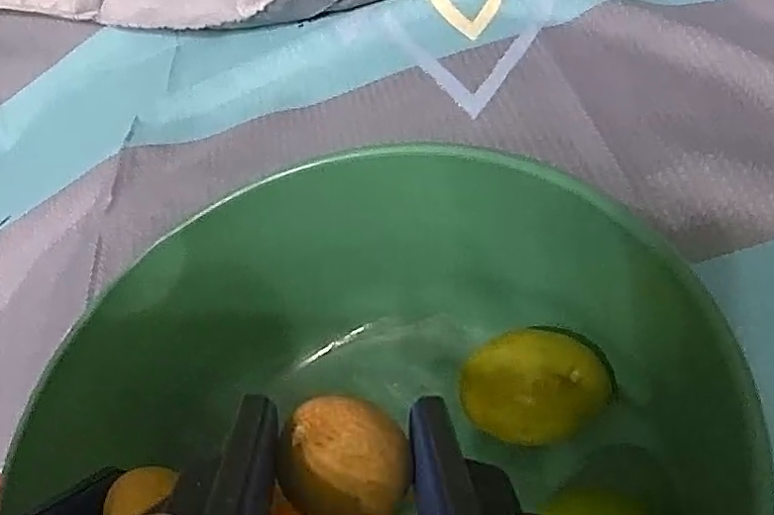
Question: Please work out how wide the yellow fruit at (533,388) is. Report lengths in millimeters.
Answer: About 39 mm

Question: Of the green bowl and the brown oval fruit at (347,475), which sits deeper in the scene?
Answer: The green bowl

Question: Depth reading at the yellow fruit at (533,388) (millimeters)?
Answer: About 164 mm

